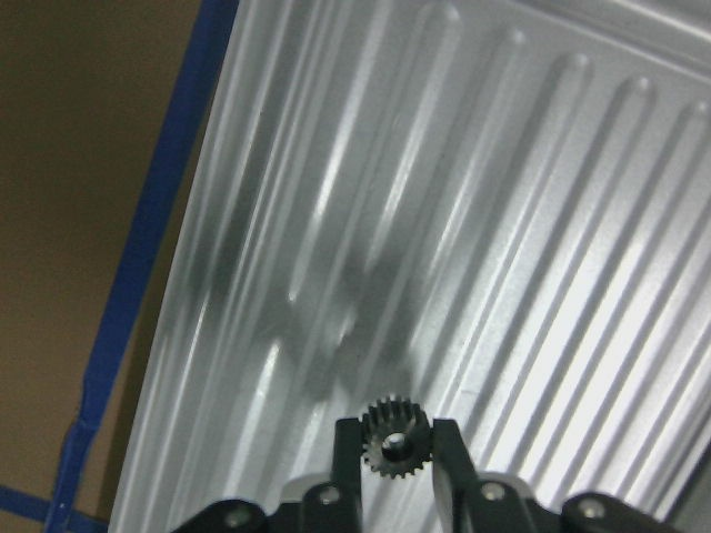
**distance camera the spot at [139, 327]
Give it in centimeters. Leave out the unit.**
16.4

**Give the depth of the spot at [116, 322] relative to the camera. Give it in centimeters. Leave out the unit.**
16.3

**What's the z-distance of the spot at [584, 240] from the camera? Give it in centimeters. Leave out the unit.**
15.8

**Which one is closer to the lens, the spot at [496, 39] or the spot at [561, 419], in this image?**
spot at [496, 39]

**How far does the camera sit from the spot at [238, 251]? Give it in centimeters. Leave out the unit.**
15.6

